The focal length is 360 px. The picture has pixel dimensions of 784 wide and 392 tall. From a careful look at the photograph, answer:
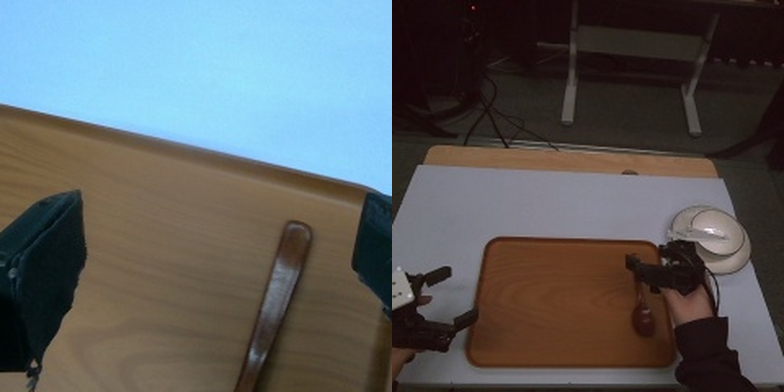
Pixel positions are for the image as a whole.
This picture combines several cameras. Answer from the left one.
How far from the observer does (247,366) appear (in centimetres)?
17.7

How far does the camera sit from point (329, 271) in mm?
195

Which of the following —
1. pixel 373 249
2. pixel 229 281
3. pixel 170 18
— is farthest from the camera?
pixel 170 18

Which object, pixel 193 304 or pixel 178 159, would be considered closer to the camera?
pixel 193 304

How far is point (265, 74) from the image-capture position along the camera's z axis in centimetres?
29.4

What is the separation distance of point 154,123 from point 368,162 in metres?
0.160

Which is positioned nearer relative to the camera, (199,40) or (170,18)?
(199,40)

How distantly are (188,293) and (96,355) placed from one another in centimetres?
6.1

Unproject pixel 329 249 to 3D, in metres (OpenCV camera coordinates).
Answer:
(0.075, 0.030, 0.202)

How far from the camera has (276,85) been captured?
0.284 meters

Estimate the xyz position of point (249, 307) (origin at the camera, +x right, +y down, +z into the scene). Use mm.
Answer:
(28, 61, 193)

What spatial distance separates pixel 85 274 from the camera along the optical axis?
222 millimetres

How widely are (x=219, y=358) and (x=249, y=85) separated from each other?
207 millimetres

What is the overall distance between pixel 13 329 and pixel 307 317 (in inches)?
6.18

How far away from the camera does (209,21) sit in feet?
1.152

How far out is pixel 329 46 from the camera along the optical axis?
0.297m

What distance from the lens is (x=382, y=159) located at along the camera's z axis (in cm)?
23.0

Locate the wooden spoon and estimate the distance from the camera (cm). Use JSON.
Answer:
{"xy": [273, 306], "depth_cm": 19.0}
